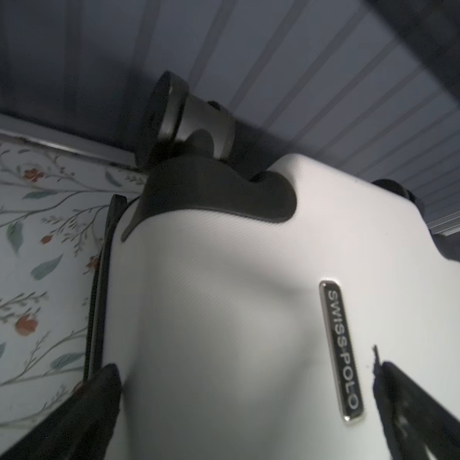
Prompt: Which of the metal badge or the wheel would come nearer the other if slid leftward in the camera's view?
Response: the metal badge

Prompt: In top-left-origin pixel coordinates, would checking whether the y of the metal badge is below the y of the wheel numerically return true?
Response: no

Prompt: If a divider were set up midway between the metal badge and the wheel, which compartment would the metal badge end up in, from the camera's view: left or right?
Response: right

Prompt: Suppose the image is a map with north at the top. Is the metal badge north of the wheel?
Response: no

